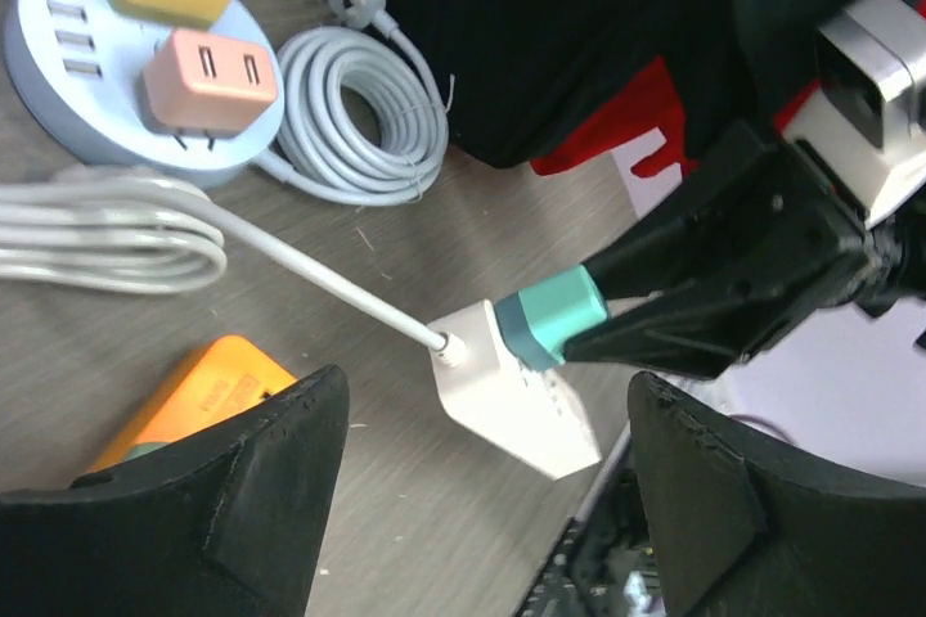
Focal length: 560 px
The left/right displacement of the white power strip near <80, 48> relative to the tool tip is 16 cm to the left.
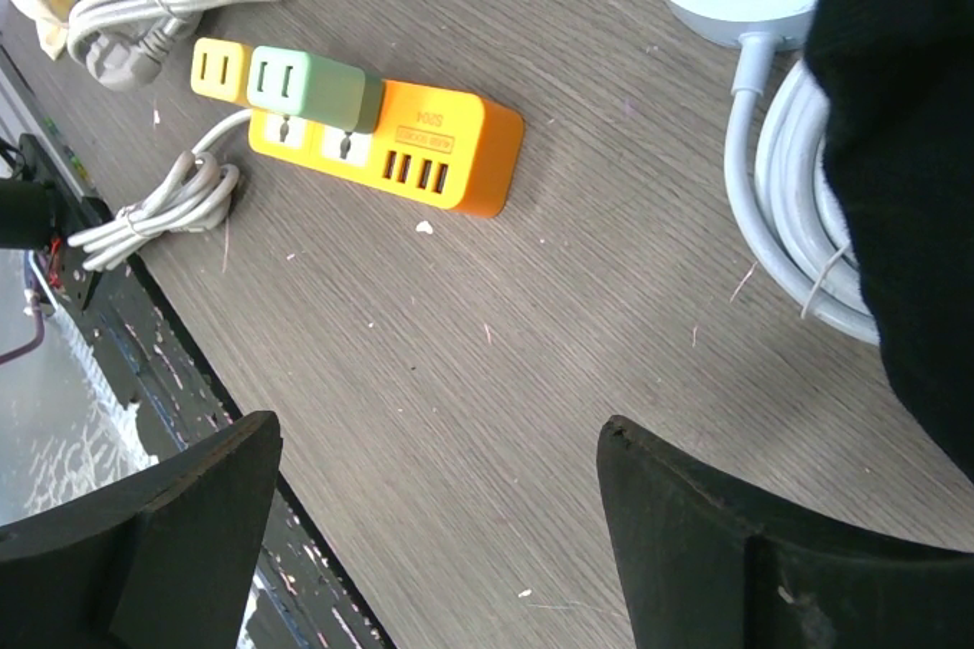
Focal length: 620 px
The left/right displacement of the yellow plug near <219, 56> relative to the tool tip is 10 cm to the left.
